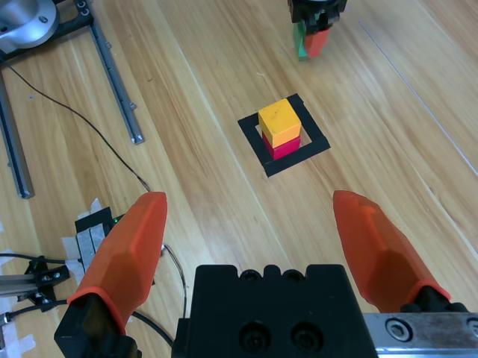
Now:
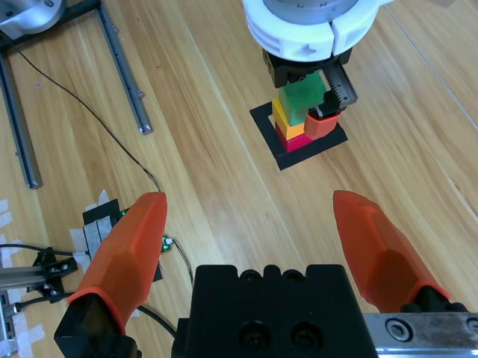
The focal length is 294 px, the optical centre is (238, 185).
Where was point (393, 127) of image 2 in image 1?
[372, 135]
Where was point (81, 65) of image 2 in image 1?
[73, 78]
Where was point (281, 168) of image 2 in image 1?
[268, 175]
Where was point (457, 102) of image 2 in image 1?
[429, 112]
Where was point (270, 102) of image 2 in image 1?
[257, 113]
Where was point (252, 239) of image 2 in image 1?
[241, 243]
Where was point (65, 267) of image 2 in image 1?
[57, 275]
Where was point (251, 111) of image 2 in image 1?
[239, 121]
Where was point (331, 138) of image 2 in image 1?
[315, 146]
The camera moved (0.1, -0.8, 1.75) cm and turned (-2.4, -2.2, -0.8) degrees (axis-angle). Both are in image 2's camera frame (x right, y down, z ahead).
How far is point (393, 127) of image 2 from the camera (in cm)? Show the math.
Match in image 1: (372, 135)
Lens distortion: small
With the camera's turn undone = (372, 135) rotated by (2.4, 2.2, 0.8) degrees = (388, 123)
Parallax in x = 388 - 393 = -5 px, too small to triangulate
Depth by eye ≈ 39.6 cm
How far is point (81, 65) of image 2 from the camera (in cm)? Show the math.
Match in image 1: (73, 78)
Lens distortion: small
With the camera's turn undone = (73, 78) rotated by (2.4, 2.2, 0.8) degrees = (87, 64)
Parallax in x = 87 - 81 = 6 px, too small to triangulate
Depth by eye ≈ 48.3 cm
